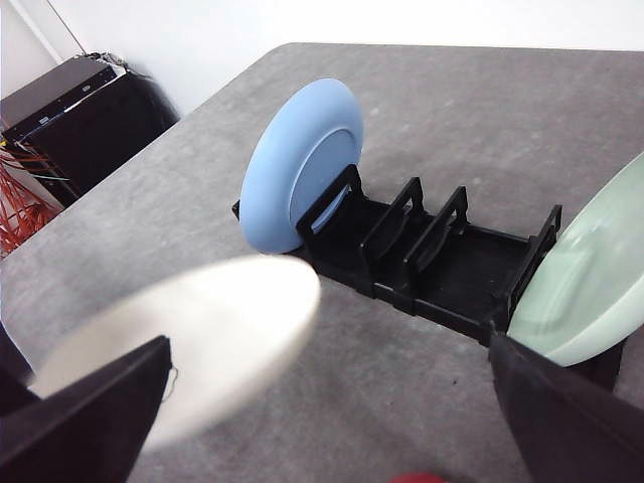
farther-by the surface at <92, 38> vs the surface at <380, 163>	45.0 inches.
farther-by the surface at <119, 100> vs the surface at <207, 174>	34.6 inches.
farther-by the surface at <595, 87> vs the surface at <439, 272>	5.0 inches.
